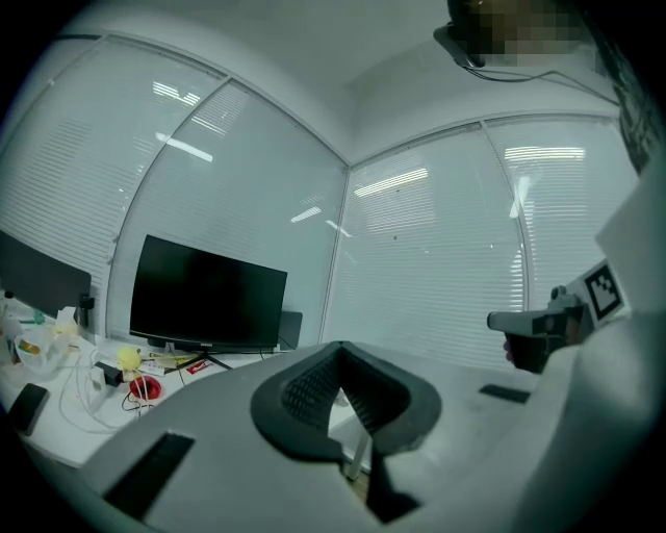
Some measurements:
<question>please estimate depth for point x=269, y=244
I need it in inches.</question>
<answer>Close to 34.5 inches.</answer>
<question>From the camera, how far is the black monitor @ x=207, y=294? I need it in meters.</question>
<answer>About 0.504 meters.</answer>
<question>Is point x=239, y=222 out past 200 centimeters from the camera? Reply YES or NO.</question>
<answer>NO</answer>
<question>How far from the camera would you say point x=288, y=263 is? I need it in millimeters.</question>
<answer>The depth is 969 millimeters.</answer>
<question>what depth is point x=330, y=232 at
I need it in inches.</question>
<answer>I'd estimate 48.5 inches.</answer>
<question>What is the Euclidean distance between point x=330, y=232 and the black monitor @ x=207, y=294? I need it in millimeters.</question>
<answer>Approximately 937 millimeters.</answer>
